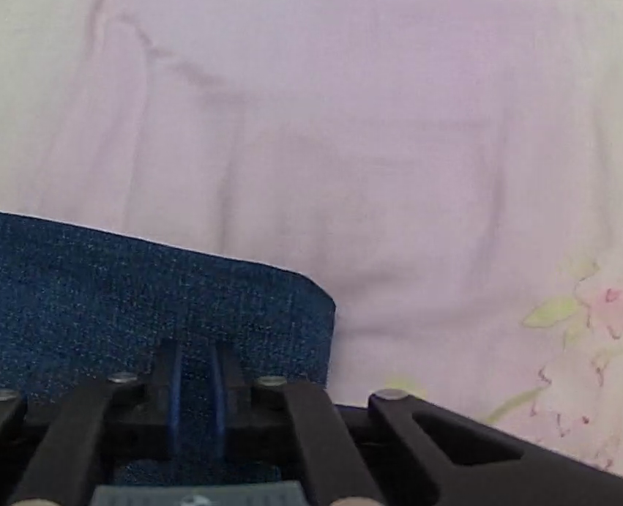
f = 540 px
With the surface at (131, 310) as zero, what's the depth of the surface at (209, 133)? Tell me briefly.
0.076 m farther.

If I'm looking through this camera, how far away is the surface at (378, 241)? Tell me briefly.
The camera is 0.202 m from the surface at (378, 241).

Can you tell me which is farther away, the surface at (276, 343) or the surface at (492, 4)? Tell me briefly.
Looks like the surface at (492, 4).

